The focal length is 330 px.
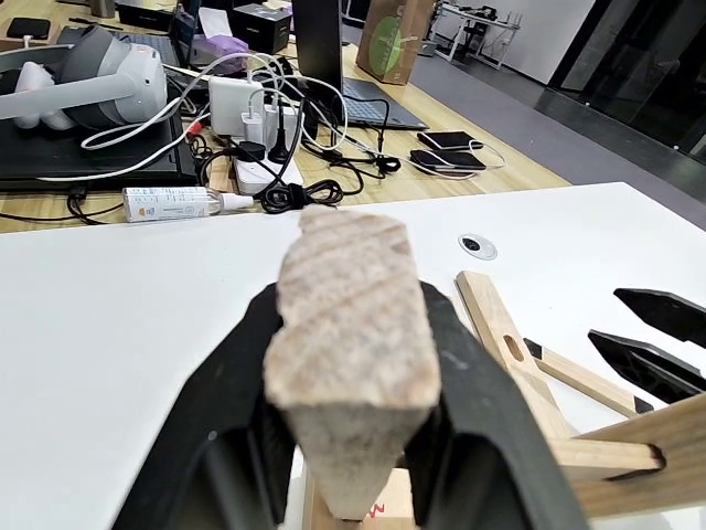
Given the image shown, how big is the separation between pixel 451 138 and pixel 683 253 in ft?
1.747

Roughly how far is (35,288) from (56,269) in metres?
0.024

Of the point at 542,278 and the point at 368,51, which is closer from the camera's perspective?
the point at 542,278

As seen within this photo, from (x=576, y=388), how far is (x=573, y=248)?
30.0 centimetres

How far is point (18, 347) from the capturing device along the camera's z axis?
0.801 feet

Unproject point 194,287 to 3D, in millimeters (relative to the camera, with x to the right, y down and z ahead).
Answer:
(-150, 14, 322)

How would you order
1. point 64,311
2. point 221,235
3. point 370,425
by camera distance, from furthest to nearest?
point 221,235 → point 64,311 → point 370,425

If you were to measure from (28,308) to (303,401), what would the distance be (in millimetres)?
327

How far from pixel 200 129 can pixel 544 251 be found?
0.585 m

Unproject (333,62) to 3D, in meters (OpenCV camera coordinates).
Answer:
(-0.036, -0.441, 0.702)

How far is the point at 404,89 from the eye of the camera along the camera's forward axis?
3.556 feet

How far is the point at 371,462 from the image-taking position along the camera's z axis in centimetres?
7.1

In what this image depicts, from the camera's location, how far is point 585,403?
34.0 cm

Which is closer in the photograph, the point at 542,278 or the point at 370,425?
the point at 370,425

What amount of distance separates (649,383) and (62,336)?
424mm

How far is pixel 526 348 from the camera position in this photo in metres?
0.347

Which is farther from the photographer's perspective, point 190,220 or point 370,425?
point 190,220

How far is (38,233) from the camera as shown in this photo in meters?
0.317

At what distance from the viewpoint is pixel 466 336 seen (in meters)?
0.069

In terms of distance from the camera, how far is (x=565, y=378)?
35.1 cm

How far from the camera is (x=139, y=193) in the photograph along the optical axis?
1.163 feet

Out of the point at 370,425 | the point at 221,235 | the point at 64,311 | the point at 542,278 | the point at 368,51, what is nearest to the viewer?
the point at 370,425

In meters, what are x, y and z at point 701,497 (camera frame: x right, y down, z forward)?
(0.174, 0.112, 0.162)
